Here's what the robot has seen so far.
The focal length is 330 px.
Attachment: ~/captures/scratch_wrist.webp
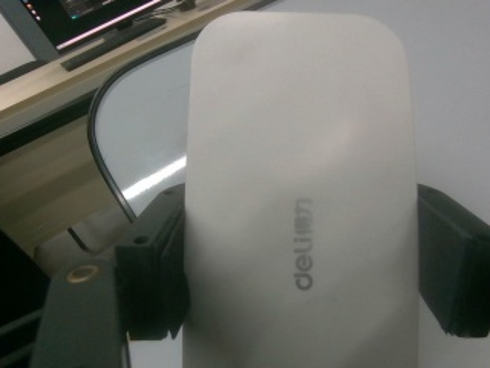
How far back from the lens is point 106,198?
Maybe 134.1 centimeters.
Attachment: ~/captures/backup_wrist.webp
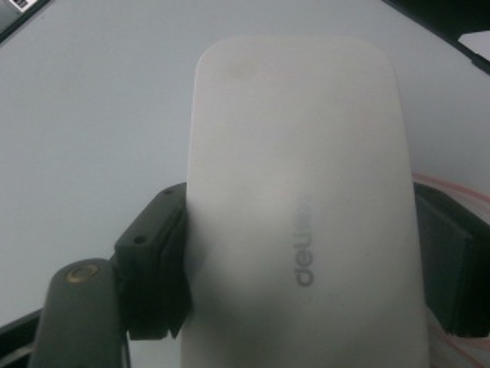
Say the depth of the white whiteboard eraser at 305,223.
The camera is 8.4 centimeters from the white whiteboard eraser at 305,223.
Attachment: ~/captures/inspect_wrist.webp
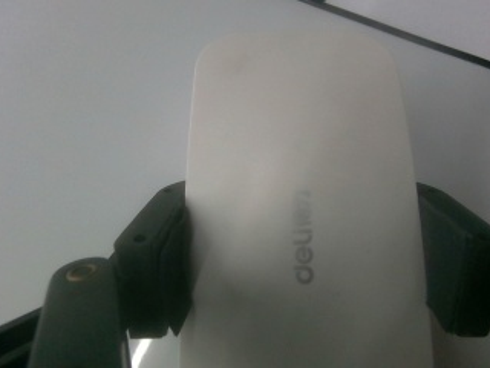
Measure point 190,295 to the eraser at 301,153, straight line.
My estimate is 4.6 centimeters.
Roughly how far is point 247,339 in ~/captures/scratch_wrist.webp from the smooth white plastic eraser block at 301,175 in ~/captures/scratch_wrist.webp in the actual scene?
4.3 centimeters or so.
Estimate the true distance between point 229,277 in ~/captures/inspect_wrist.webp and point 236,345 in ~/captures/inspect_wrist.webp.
Approximately 1.6 centimeters.
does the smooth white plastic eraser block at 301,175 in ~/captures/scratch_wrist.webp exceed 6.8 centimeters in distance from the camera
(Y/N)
Y
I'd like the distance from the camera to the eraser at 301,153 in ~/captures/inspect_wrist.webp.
It's about 8.9 centimeters away.
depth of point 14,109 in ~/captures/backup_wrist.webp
13.4 centimeters or so.
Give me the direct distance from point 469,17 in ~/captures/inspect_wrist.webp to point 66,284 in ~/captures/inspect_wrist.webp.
It comes to 26.0 centimeters.
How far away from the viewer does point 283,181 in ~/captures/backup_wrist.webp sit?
8.7 centimeters, roughly.
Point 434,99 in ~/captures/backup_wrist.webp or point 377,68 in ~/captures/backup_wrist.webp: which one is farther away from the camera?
Point 434,99 in ~/captures/backup_wrist.webp is further away.
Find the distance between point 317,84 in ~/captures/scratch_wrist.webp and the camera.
The camera is 9.1 centimeters from point 317,84 in ~/captures/scratch_wrist.webp.
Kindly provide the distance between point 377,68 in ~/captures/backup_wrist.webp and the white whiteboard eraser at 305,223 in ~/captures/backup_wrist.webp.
It comes to 5.0 centimeters.
